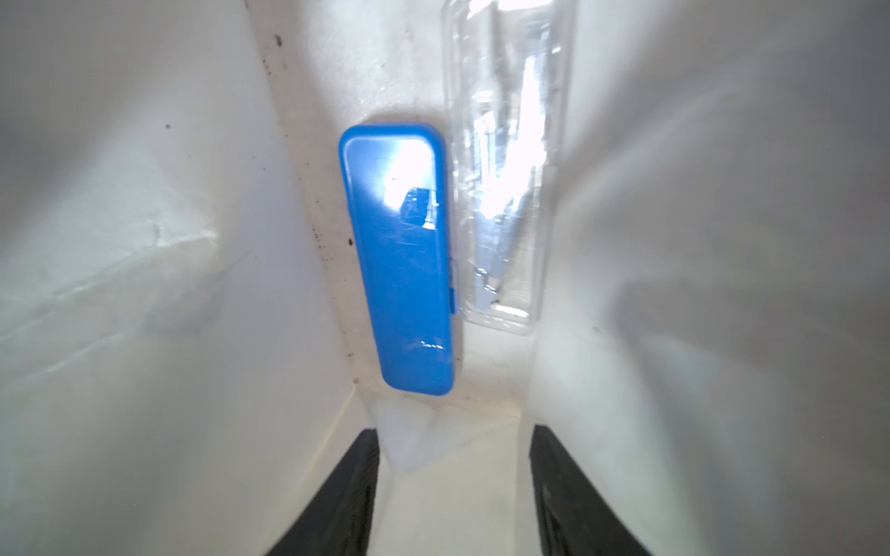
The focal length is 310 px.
left or right of the jaws: the blue case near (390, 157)
Answer:
left
In the hand cam, gripper up or down to aim squarely at the blue case?
Answer:
up
How far forward of the tool tip is the blue case, along the tool axis in mm?
Answer:
85
